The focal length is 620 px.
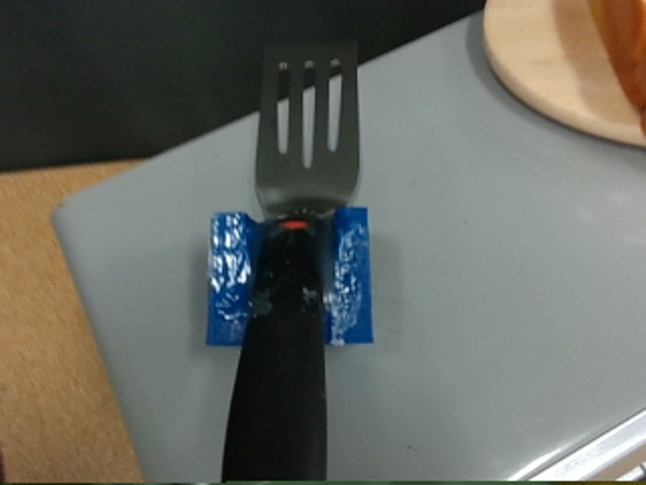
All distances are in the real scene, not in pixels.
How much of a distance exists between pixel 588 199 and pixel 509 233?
34mm

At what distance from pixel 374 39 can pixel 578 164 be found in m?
0.26

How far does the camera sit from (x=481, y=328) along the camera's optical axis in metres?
0.22

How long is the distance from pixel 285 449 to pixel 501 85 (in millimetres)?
186

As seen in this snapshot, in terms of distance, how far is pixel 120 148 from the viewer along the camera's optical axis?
54.5 centimetres

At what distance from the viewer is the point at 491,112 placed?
0.26 meters

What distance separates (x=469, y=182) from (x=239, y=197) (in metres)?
0.09

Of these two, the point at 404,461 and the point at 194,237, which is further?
the point at 194,237

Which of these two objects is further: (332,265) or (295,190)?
(295,190)

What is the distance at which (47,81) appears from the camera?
0.47 meters

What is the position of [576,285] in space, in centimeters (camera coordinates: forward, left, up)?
(22.4, -8.8, -1.6)

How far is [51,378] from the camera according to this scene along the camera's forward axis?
471 millimetres

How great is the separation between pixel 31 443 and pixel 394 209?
358mm

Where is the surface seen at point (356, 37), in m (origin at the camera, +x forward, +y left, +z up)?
(0.463, -0.017, 0.152)

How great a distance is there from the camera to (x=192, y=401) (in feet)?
0.70

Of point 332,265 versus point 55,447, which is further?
point 55,447

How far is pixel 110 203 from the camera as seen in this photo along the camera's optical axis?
0.25 metres

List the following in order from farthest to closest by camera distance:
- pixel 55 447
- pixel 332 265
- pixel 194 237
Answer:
pixel 55 447, pixel 194 237, pixel 332 265

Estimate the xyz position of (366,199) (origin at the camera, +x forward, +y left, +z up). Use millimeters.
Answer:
(244, -13, 17)

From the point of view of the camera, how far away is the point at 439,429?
0.673 feet

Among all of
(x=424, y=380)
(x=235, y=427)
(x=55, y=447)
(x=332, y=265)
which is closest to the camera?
(x=235, y=427)

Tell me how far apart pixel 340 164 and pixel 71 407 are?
1.075 feet

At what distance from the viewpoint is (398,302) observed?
22.4 centimetres
